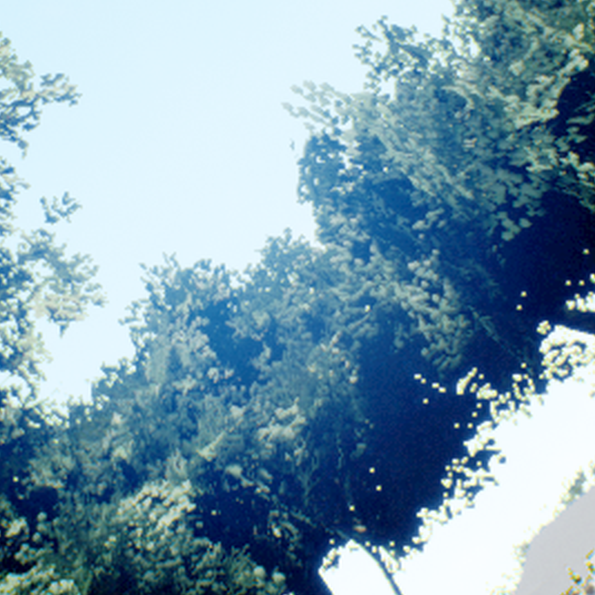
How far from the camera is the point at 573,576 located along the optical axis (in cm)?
6965

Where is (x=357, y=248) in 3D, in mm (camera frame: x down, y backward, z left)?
(-2285, -29998, -2364)

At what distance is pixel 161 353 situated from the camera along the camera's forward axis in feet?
127

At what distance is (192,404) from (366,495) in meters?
12.0

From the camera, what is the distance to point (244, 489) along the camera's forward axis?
125 ft

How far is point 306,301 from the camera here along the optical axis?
46.4 metres

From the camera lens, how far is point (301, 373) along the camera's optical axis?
123 ft

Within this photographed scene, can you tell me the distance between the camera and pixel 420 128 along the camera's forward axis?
830 inches

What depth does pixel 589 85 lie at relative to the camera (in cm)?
2069

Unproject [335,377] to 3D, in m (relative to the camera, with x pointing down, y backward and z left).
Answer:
(3.49, -36.75, -1.65)

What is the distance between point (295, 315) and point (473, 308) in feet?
79.0

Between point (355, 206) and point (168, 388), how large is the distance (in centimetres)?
1372

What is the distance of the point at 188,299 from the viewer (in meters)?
47.6

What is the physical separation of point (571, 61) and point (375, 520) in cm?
2895

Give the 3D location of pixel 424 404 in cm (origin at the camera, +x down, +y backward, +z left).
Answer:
(492, -3906, -621)

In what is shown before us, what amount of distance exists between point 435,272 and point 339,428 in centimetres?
1299

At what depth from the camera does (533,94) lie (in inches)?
836
